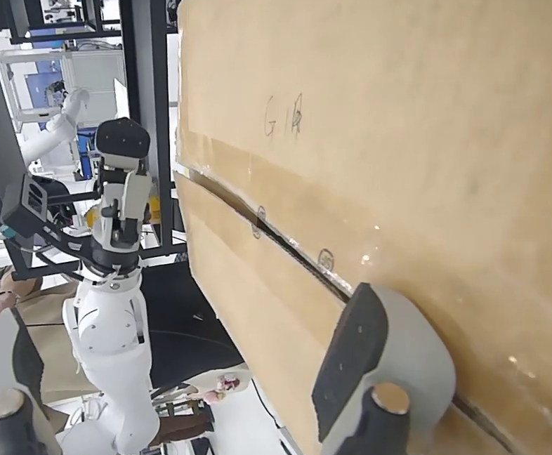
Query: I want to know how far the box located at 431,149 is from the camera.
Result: 92 millimeters.
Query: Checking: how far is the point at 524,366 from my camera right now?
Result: The depth is 76 millimeters.
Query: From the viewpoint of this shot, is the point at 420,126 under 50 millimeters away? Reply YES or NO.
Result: NO
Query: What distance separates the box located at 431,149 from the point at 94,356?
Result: 455 millimeters
